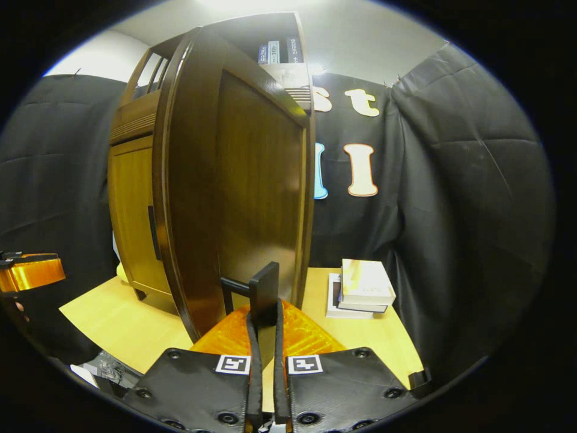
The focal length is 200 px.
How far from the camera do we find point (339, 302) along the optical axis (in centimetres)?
58.4

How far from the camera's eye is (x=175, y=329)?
1.421ft

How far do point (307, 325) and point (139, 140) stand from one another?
0.522 meters

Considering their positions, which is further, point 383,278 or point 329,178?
point 329,178

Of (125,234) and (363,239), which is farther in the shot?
(363,239)

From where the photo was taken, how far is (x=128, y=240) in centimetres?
41.2

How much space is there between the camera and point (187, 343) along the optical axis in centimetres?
38.8

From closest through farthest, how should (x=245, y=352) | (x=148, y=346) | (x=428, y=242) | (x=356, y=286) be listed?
(x=245, y=352), (x=148, y=346), (x=356, y=286), (x=428, y=242)

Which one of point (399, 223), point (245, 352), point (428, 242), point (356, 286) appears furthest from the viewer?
point (399, 223)

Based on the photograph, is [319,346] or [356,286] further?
[356,286]

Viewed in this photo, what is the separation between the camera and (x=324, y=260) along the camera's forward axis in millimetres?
1077

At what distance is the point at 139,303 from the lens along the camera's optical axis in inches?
19.44

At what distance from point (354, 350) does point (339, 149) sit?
1.035 meters

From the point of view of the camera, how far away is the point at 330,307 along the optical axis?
597mm

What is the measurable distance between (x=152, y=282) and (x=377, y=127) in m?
1.344

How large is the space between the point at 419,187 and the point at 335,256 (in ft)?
2.111

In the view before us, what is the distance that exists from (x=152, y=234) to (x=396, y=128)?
1.281 m

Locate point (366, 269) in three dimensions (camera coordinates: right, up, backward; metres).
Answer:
(0.321, -0.238, -0.704)

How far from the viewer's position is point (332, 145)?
0.946 meters

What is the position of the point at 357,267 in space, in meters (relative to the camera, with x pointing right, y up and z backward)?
(0.285, -0.234, -0.726)

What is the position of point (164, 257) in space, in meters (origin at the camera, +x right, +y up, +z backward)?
(-0.074, -0.028, -0.095)

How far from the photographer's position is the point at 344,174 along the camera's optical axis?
38.32 inches

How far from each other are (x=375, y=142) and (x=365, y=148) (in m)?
0.089
